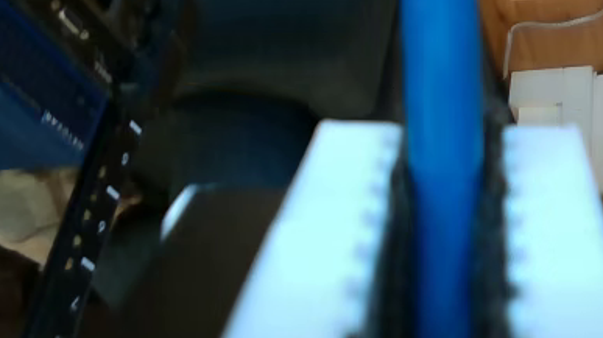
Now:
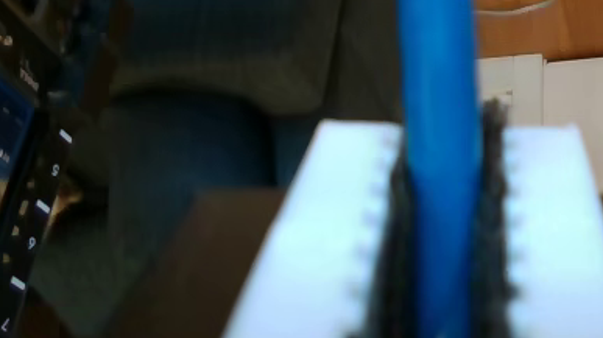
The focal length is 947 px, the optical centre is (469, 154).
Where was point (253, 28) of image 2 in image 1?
[309, 35]
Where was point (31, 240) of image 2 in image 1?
[102, 224]
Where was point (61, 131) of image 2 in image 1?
[131, 122]
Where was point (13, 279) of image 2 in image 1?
[83, 260]
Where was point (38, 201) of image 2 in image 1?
[108, 187]
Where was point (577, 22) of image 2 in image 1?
out of view
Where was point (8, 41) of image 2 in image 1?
[84, 35]
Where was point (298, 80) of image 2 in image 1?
[351, 85]
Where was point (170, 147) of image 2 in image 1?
[228, 148]
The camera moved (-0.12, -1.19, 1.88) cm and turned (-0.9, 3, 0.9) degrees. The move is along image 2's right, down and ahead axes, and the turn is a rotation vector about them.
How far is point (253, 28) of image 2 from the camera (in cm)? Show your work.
Same point in image 1: (309, 35)
Lens distortion: small
Without the rotation = (309, 35) rotated by (0.9, -3, -0.9) degrees = (255, 21)
Parallax in y = 21 − 28 = -7 px, too small to triangulate
Depth by eye ≈ 115.8 cm
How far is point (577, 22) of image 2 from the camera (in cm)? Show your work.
Same point in image 1: out of view, so can't triangulate
Depth by eye ≈ 234.6 cm
